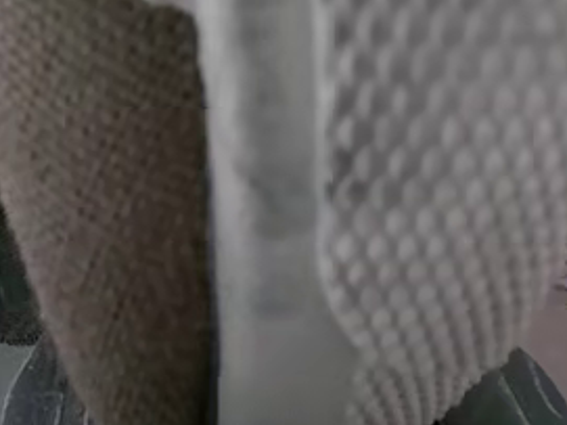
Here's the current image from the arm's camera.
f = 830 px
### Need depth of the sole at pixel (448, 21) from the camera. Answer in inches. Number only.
1.9

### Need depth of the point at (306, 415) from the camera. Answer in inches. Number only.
2.4

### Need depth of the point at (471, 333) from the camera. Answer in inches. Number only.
2.4

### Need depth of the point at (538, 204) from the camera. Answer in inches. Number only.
2.2

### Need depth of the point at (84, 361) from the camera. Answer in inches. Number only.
2.3

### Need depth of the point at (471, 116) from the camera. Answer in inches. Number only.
2.0

